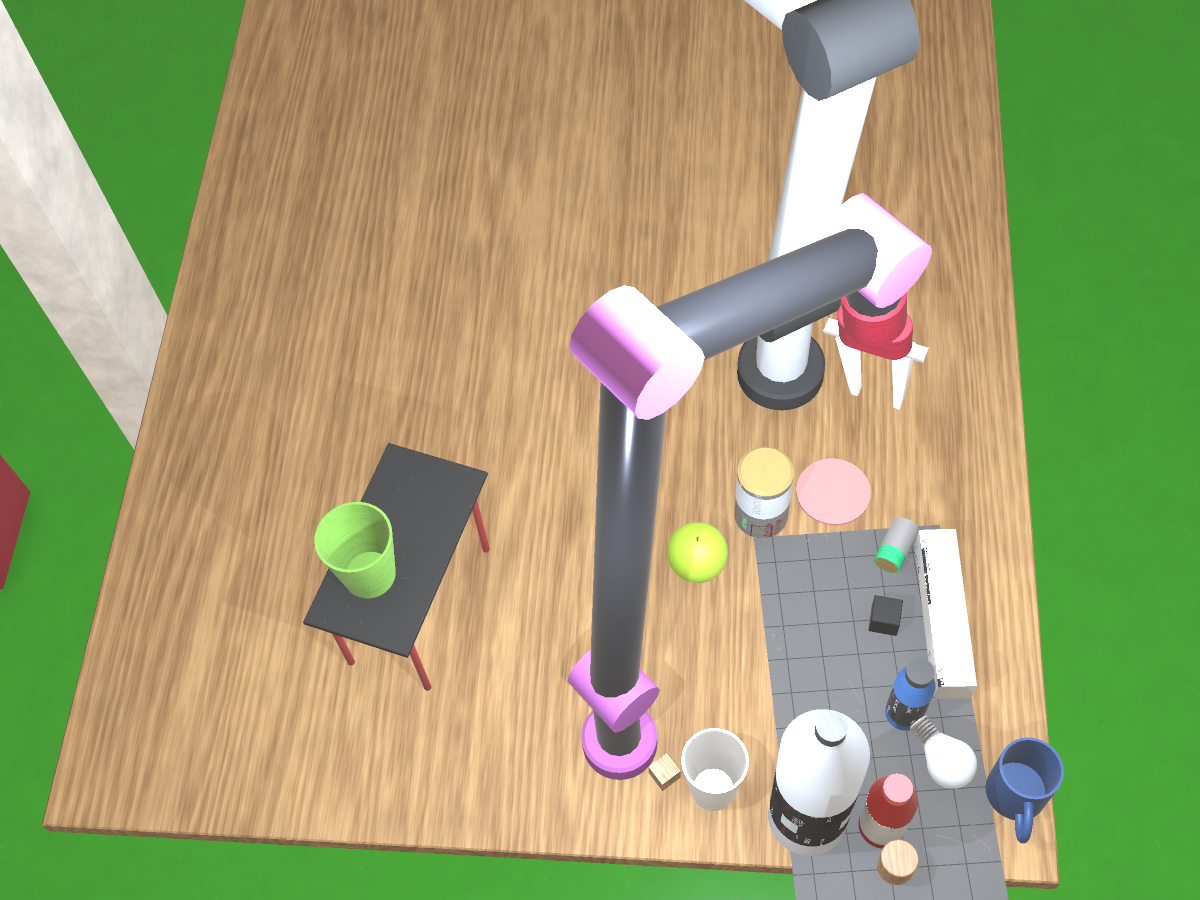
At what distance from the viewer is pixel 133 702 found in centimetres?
179.6

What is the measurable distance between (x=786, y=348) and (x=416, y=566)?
0.534m

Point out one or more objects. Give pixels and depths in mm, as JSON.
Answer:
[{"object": "cylinder", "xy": [897, 862], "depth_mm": 1625}, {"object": "bottle", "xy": [911, 694], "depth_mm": 1647}]

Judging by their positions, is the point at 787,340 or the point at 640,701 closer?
the point at 640,701

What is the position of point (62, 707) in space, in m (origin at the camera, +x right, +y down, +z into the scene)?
(-0.956, 0.458, 2.691)

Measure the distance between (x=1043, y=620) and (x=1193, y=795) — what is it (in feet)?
1.237

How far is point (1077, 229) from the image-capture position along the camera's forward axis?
309.3cm

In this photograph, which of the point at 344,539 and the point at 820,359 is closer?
the point at 344,539

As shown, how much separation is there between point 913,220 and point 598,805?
0.919m

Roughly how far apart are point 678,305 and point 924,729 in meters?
0.799

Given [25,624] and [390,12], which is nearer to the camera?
[390,12]

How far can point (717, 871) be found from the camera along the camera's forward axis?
2498 mm

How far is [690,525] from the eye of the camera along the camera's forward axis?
180.9cm

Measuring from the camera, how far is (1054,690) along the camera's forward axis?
8.602 feet

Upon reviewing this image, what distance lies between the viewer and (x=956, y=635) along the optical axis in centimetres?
174.4

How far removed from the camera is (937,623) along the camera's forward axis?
175.2 cm

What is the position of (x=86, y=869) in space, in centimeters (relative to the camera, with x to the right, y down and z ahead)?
(-86.5, 70.7, 254.8)

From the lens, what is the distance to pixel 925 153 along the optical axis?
2141 millimetres
